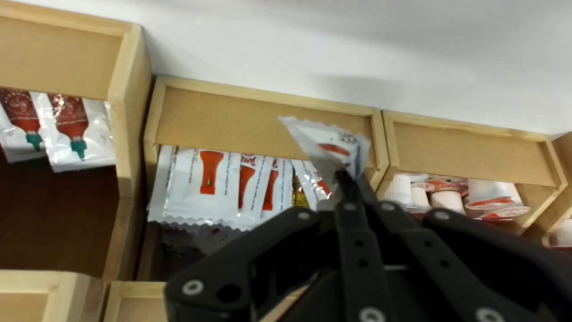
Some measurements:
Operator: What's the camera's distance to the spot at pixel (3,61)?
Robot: 157 mm
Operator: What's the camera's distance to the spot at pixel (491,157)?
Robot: 265 mm
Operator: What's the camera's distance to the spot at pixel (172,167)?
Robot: 204 mm
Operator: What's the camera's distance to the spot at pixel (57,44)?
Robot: 168 mm
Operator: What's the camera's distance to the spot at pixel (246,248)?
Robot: 102 mm
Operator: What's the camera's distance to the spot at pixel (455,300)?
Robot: 73 mm
